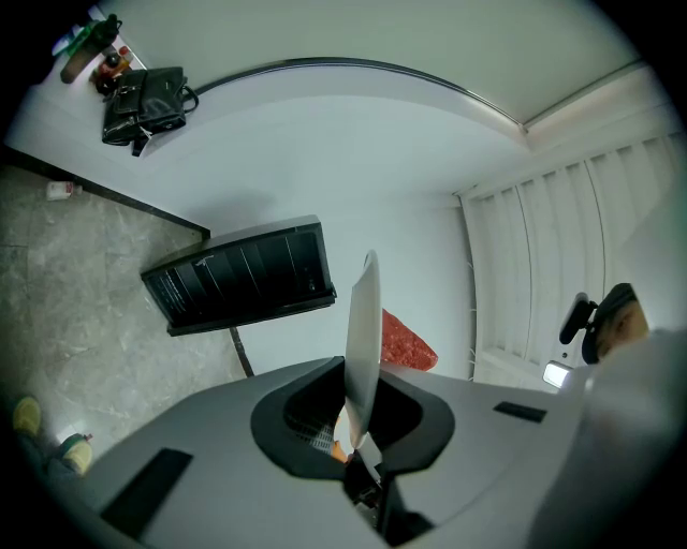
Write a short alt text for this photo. A fisheye view from a gripper holding a thin white object in a room with pale walls and a grey floor.
Taking 20 cm as the threshold, is the point at column 407, row 342 beyond it from the camera? No.
how far is the spot at pixel column 392, row 359 from the point at column 407, row 342 in real life
[cm] Leave out the unit. 1.7
Find the depth of the spot at pixel column 353, row 406. [cm] Leave out the unit. 8.1
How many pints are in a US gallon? 8 pints
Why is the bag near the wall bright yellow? The bag isn't yellow; it's black.
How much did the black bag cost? Can't tell from the photo.
How much greater is the camera distance to the spot at pixel column 414, row 354 than to the spot at pixel column 318, row 374 in cm? Leave out the unit. 3.7
